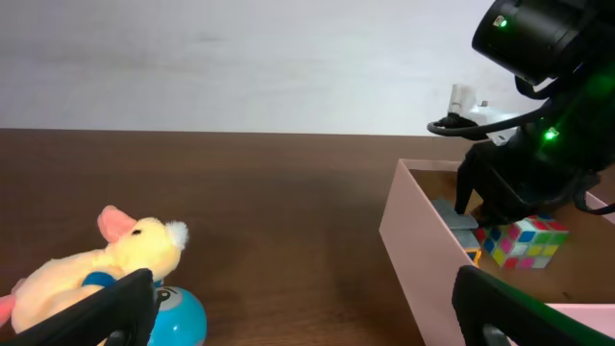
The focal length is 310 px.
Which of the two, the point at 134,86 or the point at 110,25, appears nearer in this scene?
the point at 110,25

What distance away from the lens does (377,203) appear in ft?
1.478

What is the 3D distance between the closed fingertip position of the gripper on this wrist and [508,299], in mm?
53

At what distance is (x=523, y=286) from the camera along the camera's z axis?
0.335 metres

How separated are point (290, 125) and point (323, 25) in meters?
0.194

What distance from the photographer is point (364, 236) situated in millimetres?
385

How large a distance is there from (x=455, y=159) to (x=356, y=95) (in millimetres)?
231

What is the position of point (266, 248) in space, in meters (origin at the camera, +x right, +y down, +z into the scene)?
(-0.047, 0.084, 0.352)

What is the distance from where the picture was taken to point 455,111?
0.996ft

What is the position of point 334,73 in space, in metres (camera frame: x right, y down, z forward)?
(0.050, -0.191, 0.594)

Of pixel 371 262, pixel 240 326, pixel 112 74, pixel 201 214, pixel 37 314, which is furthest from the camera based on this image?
pixel 112 74

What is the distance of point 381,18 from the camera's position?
560 millimetres

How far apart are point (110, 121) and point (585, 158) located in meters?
0.664

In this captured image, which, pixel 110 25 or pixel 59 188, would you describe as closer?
pixel 59 188

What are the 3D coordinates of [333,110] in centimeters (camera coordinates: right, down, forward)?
(5.1, -12.9, 63.0)

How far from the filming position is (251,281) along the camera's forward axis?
1.017 ft

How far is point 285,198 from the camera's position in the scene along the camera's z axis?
1.444 ft

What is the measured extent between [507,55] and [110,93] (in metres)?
0.589

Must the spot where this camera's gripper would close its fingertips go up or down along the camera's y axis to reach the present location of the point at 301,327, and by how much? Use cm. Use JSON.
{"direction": "down", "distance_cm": 10.1}

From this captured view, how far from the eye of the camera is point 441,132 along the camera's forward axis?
0.912ft

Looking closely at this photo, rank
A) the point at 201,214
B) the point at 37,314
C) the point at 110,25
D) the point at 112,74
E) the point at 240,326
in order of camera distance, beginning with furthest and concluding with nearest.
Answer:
the point at 112,74, the point at 110,25, the point at 201,214, the point at 240,326, the point at 37,314

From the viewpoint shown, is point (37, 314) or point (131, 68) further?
point (131, 68)

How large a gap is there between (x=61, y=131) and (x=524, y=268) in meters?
0.738

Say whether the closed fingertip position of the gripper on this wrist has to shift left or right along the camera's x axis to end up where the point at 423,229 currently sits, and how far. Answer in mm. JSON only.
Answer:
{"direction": "right", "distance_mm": 104}

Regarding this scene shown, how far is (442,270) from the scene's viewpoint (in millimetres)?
247

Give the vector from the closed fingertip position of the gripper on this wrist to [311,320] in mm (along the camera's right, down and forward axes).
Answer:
(4, 98, 184)

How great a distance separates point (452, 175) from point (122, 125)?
560mm
